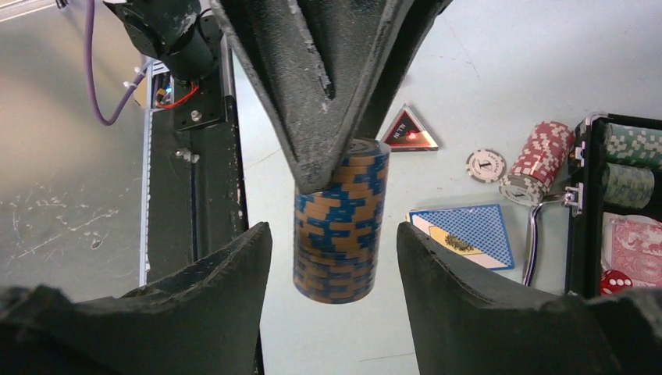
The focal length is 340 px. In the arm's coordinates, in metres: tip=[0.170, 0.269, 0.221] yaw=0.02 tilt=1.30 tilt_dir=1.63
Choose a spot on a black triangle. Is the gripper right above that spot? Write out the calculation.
Black triangle: at (407, 137)
Where the gripper would land: (332, 228)
Offset right in the image ≈ 0.056 m
Offset up in the image ≈ 0.167 m
Image right, in the arm's axes = (cos(yaw), sin(yaw)) = (cos(0.02), sin(0.02)) = (1.000, 0.020)
Image up, in the arm's axes = (-sin(yaw), cos(yaw)) = (-0.020, 1.000)
Move = offset right × image right + offset up × image up = 0.056 × (1.000, 0.020) + 0.167 × (-0.020, 1.000) = (0.053, 0.168) m
New position = tip + move = (0.170, 0.269) + (0.053, 0.168) = (0.223, 0.437) m
Length of the move = √(0.053² + 0.168²) = 0.176 m
Lined up (within 0.02 m)? 0.176 ≥ 0.02, so no
